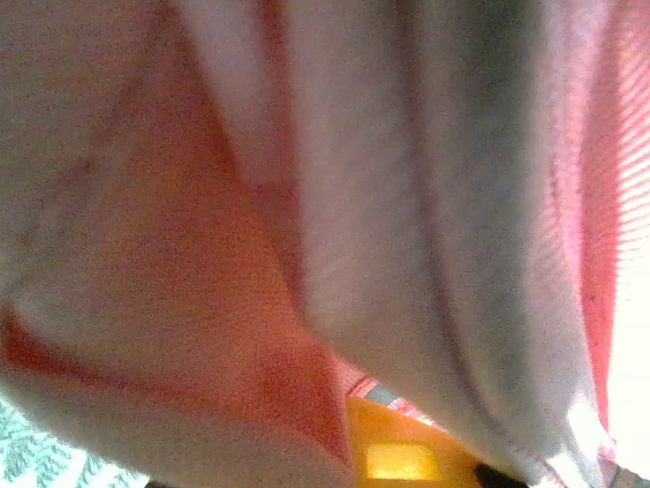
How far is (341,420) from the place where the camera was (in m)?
0.08

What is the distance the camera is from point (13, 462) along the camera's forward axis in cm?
15.3

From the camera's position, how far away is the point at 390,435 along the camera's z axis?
0.239 feet

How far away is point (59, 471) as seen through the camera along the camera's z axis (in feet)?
0.54

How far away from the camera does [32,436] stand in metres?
0.15

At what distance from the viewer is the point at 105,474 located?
0.17 metres

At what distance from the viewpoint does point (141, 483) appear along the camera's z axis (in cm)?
18.5

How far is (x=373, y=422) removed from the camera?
0.252 feet

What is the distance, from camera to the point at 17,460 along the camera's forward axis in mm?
154

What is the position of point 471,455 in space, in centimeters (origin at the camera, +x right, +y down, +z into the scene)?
(2.2, 3.2, 6.7)

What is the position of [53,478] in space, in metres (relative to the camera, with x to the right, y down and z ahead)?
(-0.100, 0.086, 0.162)
